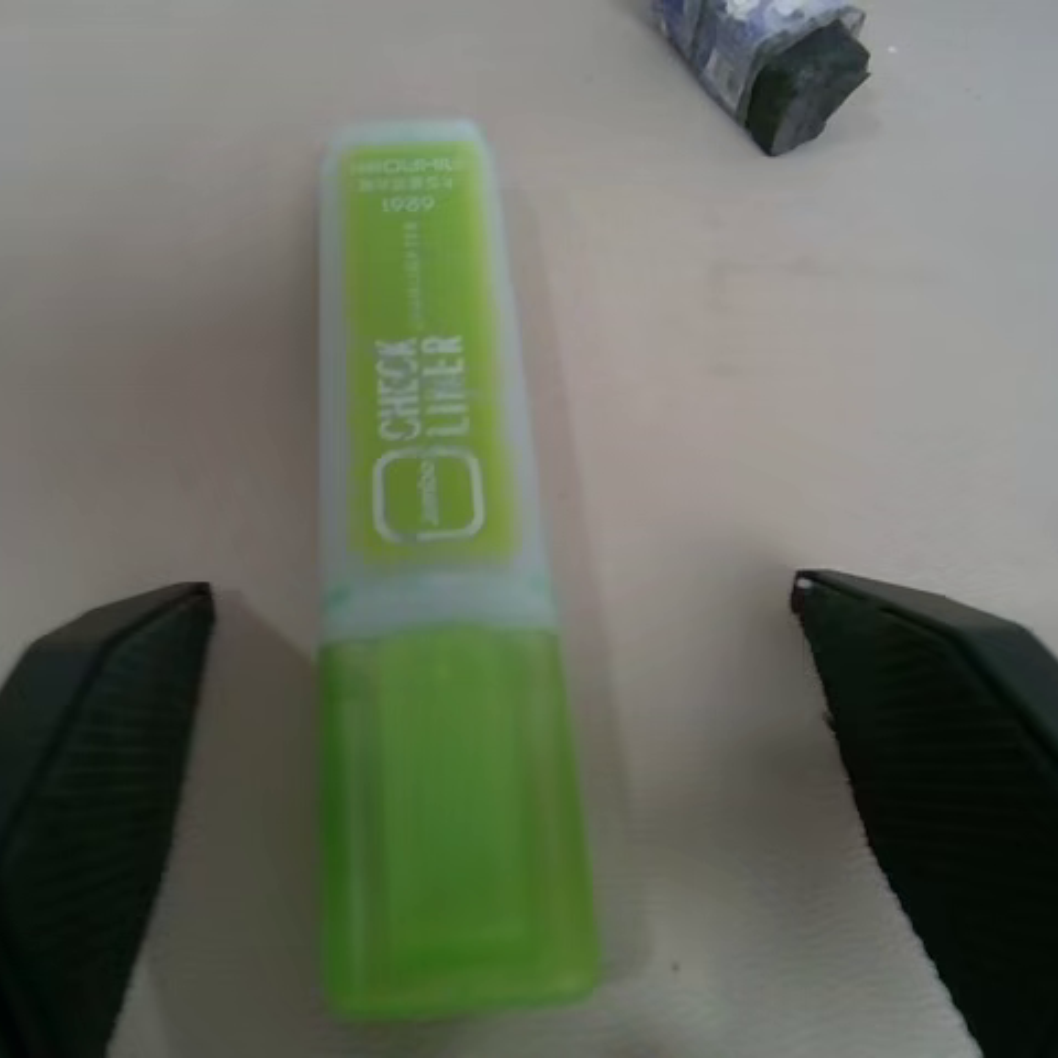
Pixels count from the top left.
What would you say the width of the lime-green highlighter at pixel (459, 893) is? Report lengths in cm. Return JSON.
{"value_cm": 2.3}
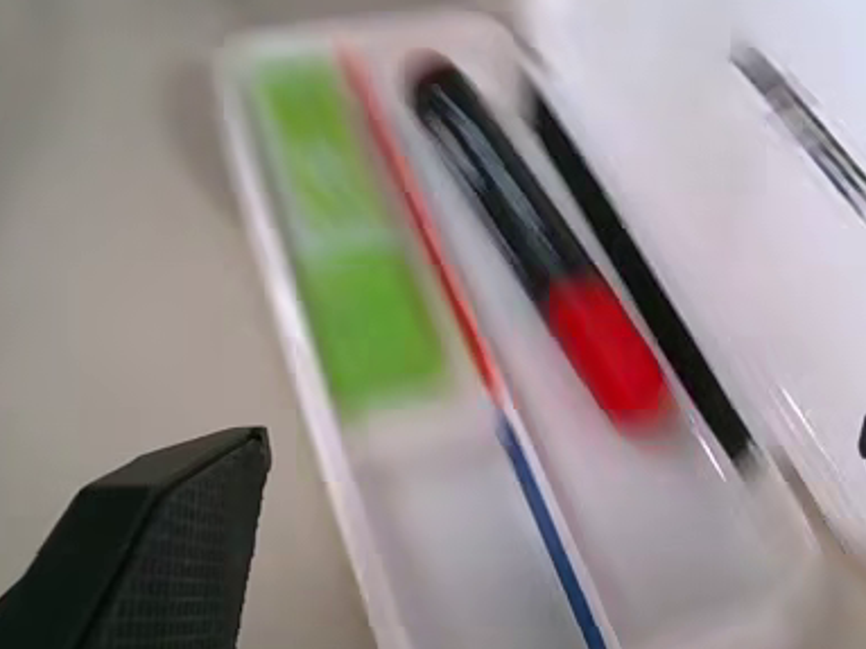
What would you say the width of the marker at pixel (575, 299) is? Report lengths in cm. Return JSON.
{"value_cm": 1.8}
